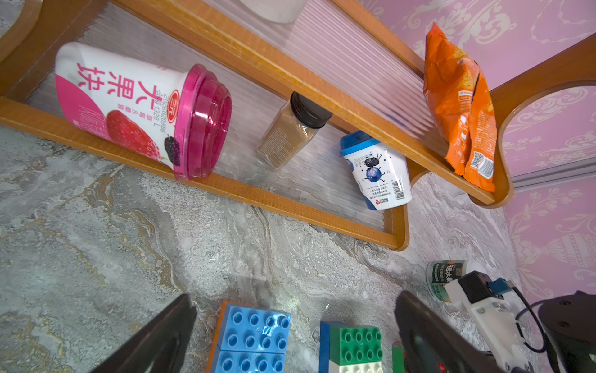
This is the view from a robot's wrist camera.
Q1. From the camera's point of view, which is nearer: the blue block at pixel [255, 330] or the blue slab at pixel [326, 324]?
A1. blue block

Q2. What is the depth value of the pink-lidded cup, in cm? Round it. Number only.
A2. 16

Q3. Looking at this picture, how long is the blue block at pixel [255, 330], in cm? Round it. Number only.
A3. 7

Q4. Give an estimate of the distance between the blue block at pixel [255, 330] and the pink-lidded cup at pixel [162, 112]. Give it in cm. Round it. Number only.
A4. 19

